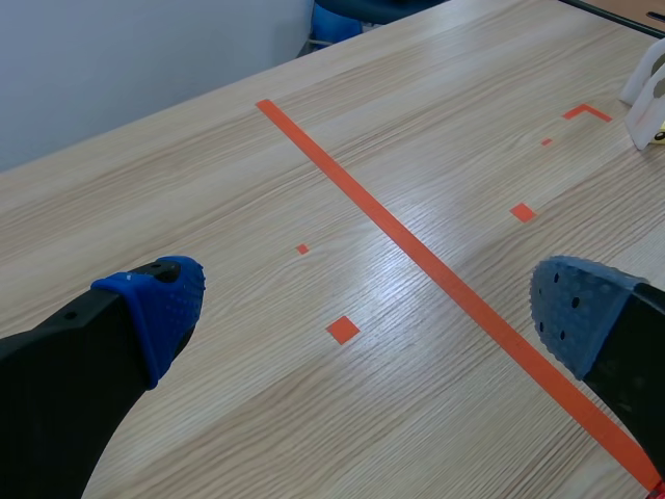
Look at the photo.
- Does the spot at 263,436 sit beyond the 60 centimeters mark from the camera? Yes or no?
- no
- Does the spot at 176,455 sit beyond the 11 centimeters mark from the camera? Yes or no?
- yes
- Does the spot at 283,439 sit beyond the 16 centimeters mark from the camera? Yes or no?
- yes
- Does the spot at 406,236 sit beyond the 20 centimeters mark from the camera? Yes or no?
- yes
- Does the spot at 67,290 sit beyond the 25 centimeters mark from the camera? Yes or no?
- yes
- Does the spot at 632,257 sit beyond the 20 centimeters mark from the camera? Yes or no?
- yes
